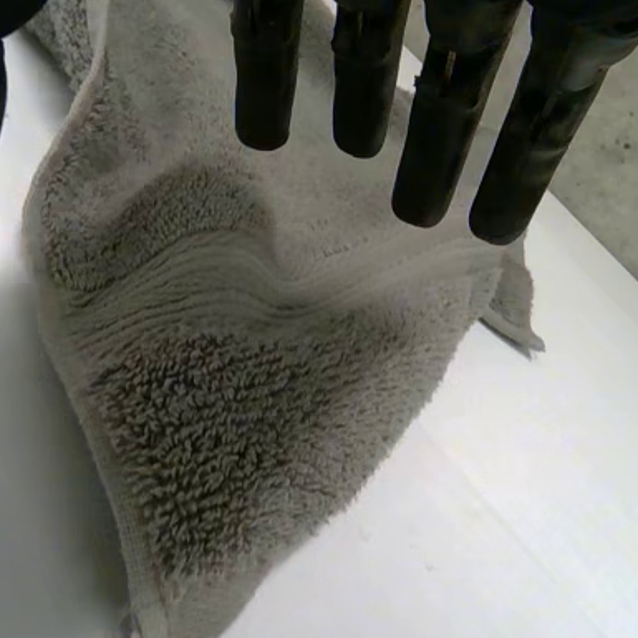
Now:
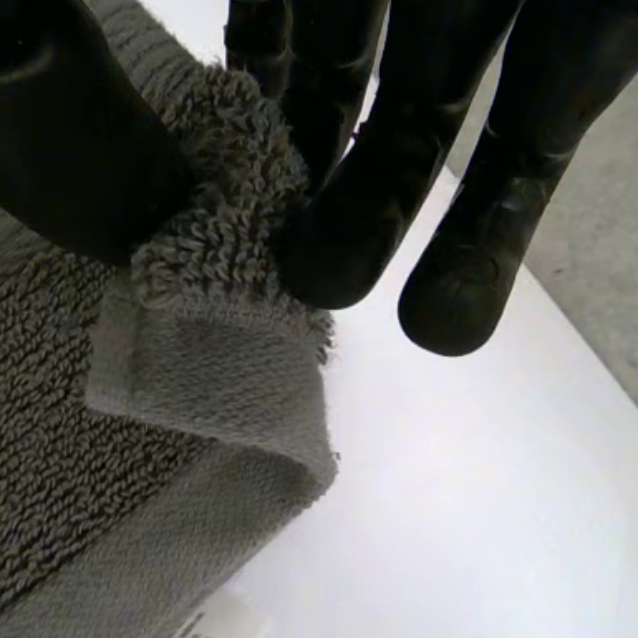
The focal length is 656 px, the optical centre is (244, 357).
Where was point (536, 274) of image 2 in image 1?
out of view
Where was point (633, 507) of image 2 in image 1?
out of view
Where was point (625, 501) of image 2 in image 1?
out of view
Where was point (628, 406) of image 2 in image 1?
out of view
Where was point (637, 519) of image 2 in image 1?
out of view
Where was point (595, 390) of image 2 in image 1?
out of view
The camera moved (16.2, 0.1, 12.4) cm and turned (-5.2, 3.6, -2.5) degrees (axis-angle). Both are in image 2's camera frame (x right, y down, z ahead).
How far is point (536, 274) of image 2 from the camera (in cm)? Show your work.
In image 1: out of view, so can't triangulate
Estimated depth ≈ 54.6 cm
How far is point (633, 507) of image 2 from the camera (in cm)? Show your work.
In image 1: out of view, so can't triangulate
Estimated depth ≈ 40.9 cm
